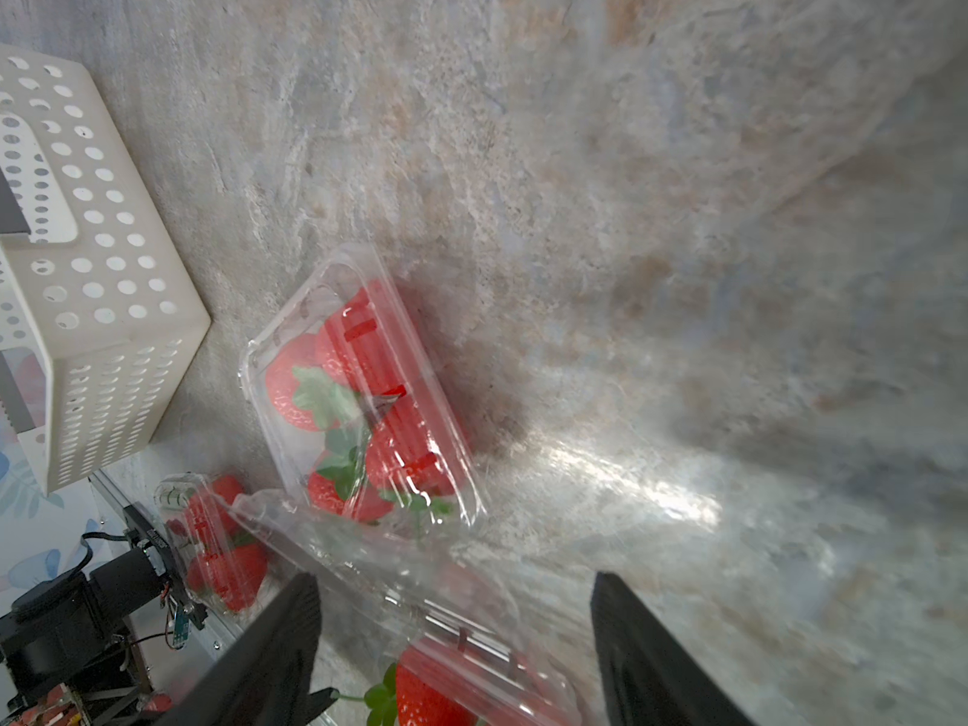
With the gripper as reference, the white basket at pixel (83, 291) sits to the left.
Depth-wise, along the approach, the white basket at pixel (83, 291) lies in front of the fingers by 149 mm.
